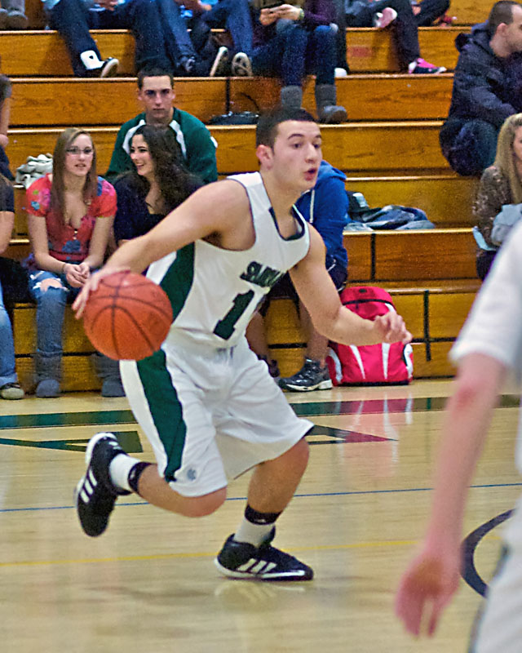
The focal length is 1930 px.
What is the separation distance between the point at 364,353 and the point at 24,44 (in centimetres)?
471

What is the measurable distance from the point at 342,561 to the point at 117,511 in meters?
1.46

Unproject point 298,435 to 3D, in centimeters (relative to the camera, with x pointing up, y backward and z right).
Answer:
(-31, -558, 11)

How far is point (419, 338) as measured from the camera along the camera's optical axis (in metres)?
12.9

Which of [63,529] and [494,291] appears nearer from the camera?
[494,291]

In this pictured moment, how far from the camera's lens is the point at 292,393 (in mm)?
11853

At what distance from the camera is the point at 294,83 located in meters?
14.6

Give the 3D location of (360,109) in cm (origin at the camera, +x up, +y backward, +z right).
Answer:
(177, -1583, 82)

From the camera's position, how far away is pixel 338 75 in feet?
52.0

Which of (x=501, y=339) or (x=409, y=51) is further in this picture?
(x=409, y=51)

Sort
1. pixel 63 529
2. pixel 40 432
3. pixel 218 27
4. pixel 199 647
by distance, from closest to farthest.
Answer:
pixel 199 647 < pixel 63 529 < pixel 40 432 < pixel 218 27

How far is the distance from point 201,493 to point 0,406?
20.1 ft

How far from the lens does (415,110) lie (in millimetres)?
15955

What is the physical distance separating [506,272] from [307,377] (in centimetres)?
985

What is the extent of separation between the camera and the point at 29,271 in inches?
477

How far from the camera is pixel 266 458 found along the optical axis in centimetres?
555

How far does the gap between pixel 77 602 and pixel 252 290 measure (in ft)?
3.45

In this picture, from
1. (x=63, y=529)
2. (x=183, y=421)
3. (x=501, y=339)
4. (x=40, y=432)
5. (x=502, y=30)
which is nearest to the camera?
(x=501, y=339)

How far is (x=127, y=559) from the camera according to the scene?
19.4ft

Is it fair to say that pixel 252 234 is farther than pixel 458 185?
No

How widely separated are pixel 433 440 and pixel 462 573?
3643 mm

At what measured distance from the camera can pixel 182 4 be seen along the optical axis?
16.1m

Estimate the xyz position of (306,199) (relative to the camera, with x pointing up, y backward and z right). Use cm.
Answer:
(79, -1201, 28)
